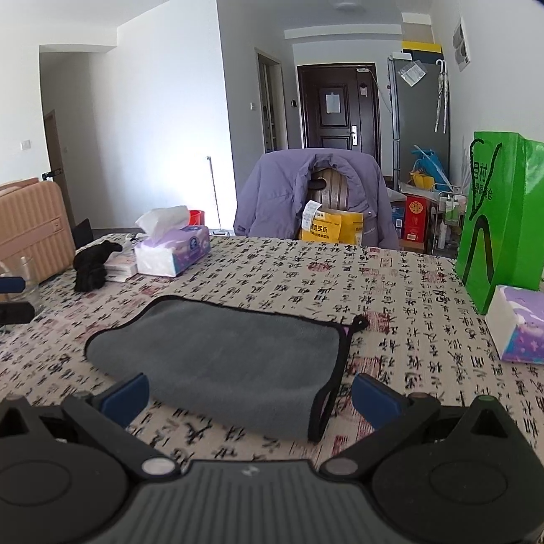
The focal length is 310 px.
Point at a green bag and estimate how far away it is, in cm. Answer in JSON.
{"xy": [496, 259], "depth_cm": 33.2}
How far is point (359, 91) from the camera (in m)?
3.530
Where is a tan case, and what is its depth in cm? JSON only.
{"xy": [19, 218], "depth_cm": 51.9}
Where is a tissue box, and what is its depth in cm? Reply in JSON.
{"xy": [168, 255], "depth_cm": 54.5}
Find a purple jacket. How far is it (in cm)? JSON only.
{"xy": [272, 199], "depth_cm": 104.0}
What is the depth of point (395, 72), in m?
2.006
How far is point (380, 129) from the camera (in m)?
3.689
